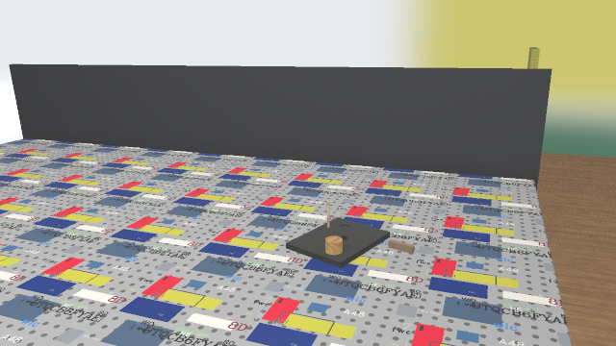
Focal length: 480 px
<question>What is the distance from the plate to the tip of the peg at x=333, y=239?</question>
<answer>1 inch</answer>
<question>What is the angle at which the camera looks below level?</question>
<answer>17°</answer>
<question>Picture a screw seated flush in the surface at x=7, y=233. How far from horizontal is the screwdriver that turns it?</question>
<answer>90°</answer>
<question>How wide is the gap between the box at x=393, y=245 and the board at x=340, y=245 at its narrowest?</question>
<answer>1 inch</answer>
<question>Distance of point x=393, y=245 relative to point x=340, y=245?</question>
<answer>5 inches</answer>
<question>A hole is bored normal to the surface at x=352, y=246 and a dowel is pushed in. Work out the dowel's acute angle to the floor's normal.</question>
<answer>0°</answer>
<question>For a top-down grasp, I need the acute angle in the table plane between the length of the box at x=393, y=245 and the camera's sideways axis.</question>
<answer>34°</answer>
